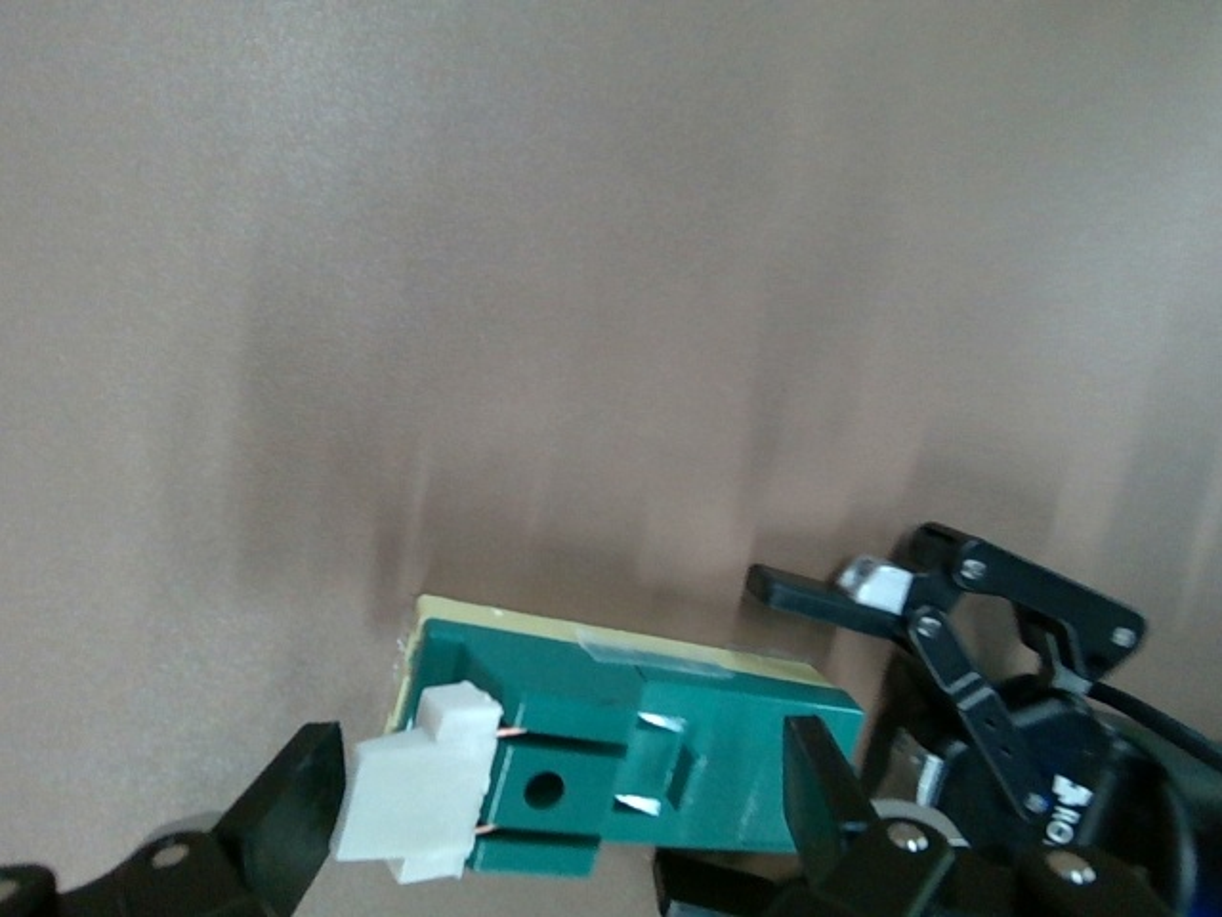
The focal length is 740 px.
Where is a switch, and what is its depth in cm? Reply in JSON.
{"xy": [631, 755], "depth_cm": 17.4}
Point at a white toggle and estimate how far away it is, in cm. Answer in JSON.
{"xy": [411, 788], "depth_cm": 14.2}
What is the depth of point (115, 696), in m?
0.170
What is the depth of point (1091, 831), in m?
0.203
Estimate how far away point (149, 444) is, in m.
0.164
